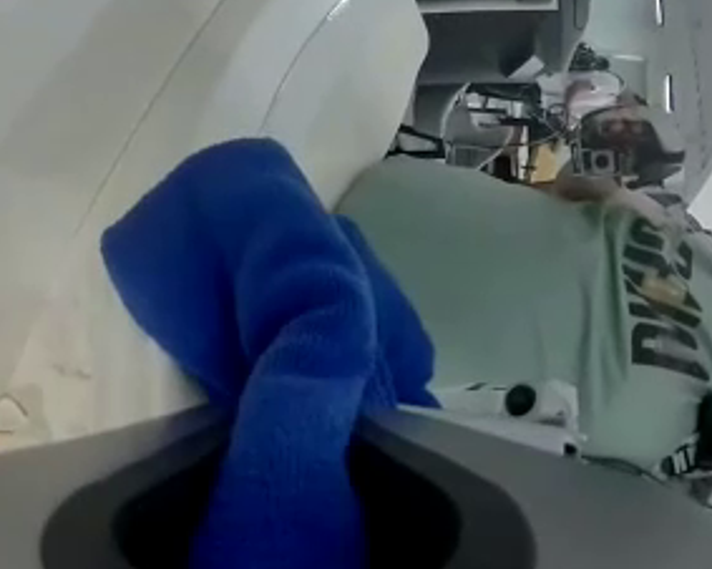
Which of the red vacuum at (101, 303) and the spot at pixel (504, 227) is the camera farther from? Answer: Not in the image.
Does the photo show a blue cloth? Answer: Yep.
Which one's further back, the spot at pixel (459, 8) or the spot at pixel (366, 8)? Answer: spot at pixel (459, 8)
